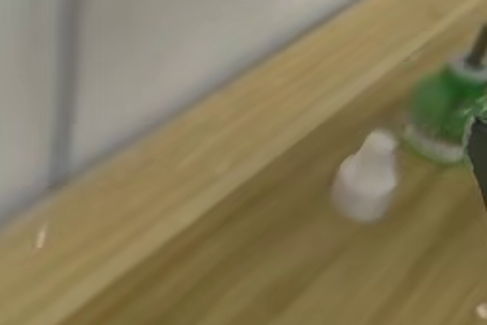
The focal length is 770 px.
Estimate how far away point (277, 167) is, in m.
0.382
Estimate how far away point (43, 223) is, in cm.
34.5
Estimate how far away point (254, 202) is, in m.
0.363
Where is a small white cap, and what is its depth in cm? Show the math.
Position in the image: (368, 178)
Edge pixels: (353, 219), (383, 131)
Span in pixels = √((383 − 353)² + (219 − 131)²) = 93 px
Physical span ≈ 4.4 cm
Depth = focal length × physical span / span in pixels = 770 × 4.4 / 93 = 36.4 cm
